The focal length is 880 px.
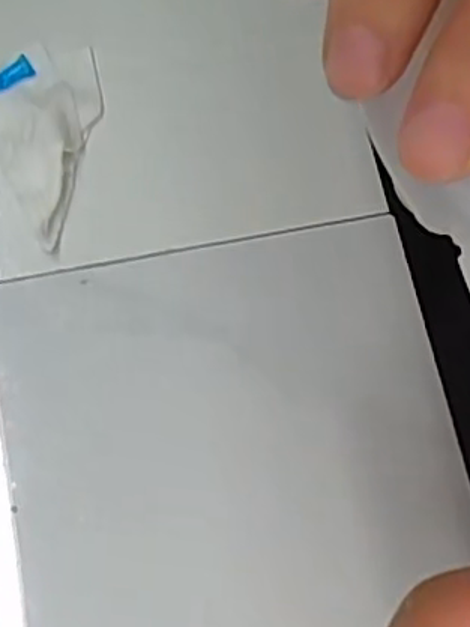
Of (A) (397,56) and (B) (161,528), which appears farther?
(B) (161,528)

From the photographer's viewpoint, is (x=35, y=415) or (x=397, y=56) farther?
(x=35, y=415)

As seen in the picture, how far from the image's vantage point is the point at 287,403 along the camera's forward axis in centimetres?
27.2

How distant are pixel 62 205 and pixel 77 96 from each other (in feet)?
0.125

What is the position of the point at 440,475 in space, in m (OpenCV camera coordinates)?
(0.058, 0.045, 0.266)

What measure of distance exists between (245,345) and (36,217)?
7.5 centimetres

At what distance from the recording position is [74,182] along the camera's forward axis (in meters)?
0.278

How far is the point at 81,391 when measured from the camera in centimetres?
26.9

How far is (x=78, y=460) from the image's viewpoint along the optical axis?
267mm

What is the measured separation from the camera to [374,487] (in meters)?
0.269

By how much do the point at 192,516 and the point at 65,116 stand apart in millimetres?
128

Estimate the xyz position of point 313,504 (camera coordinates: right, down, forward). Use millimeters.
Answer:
(22, 55, 270)

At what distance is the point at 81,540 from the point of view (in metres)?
0.266

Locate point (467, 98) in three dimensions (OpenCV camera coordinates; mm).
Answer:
(30, -27, 112)

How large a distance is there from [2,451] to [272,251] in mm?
102

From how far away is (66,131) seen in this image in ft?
0.887

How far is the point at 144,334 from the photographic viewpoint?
0.893 feet

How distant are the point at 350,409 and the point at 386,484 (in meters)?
0.023

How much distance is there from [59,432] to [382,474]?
0.096 m

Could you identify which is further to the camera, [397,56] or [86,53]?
[86,53]

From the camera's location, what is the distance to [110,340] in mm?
271
